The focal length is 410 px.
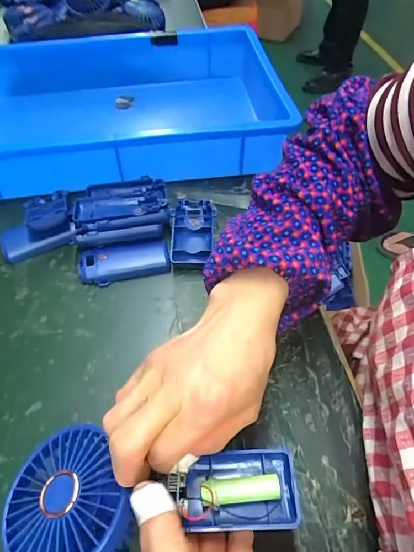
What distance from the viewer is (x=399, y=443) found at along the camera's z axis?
21.4cm

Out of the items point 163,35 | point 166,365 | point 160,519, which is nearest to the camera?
point 160,519

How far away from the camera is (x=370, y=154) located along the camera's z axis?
315 millimetres

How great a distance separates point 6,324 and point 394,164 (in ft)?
1.202

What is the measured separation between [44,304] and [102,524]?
230mm

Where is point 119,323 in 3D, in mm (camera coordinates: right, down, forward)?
(-85, 46, 394)

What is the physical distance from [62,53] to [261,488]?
2.128 ft

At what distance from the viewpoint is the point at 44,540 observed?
0.238 metres

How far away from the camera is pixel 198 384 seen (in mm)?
224

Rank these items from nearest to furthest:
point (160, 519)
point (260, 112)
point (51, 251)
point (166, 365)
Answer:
point (160, 519)
point (166, 365)
point (51, 251)
point (260, 112)

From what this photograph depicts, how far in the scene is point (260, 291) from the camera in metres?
0.274

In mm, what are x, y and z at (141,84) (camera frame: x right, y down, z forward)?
(-110, -321, 682)

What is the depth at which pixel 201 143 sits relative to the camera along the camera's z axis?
47.0 cm

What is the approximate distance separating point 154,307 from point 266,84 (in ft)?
1.630

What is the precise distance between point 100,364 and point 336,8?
7.237 feet

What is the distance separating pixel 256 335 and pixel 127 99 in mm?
527

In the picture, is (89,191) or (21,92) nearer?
(89,191)

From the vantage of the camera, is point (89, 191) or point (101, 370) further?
point (89, 191)

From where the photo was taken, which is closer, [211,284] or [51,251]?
[211,284]

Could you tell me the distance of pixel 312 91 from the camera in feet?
7.846

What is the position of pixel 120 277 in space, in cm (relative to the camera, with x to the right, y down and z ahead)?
(-9.0, 0.2, 42.2)

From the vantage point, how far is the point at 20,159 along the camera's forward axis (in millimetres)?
448

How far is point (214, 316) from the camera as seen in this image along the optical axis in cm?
27.1
